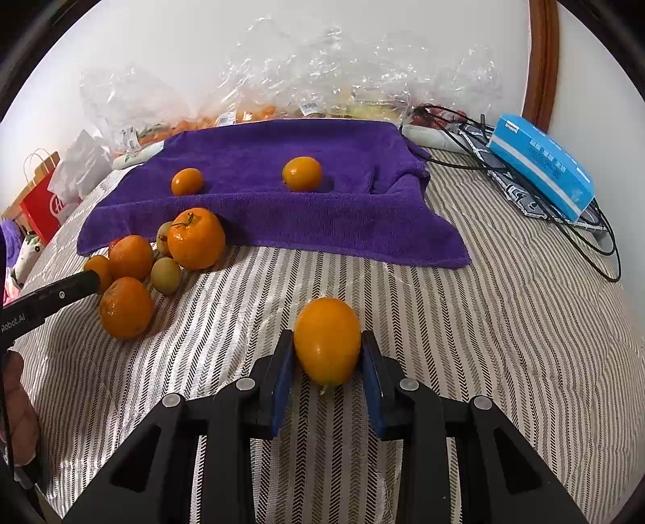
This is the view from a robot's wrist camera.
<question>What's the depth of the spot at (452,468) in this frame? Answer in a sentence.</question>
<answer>Looking through the camera, the spot at (452,468) is about 8.1 cm away.</answer>
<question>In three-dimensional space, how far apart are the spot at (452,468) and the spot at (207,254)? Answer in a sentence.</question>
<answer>The spot at (207,254) lies at a distance from the spot at (452,468) of about 19.1 cm.</answer>
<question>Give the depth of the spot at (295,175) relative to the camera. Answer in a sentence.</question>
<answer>The z-distance from the camera to the spot at (295,175) is 19.8 cm.</answer>
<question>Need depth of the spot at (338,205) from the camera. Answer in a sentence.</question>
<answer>The camera sees the spot at (338,205) at a depth of 15.1 cm.</answer>
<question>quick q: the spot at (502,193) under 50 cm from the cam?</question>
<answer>yep</answer>
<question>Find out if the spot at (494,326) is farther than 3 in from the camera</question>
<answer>yep</answer>
